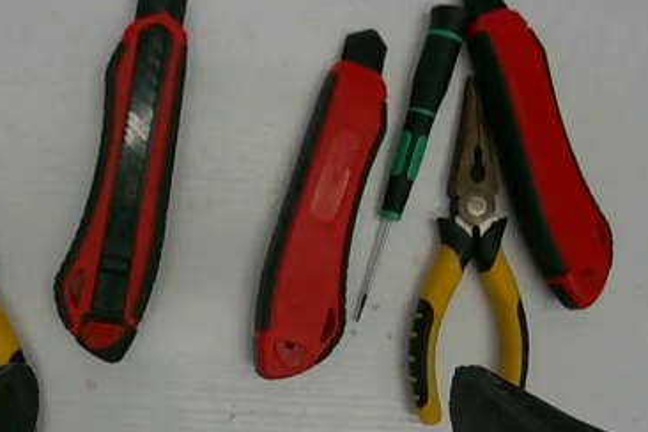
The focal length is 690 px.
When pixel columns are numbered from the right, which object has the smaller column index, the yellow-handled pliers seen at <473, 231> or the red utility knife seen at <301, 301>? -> the yellow-handled pliers
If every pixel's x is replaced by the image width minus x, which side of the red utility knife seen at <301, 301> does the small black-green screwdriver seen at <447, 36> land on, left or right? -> left
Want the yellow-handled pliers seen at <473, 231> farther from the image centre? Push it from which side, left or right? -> left
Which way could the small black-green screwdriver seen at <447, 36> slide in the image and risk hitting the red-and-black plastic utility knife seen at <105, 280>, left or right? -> left
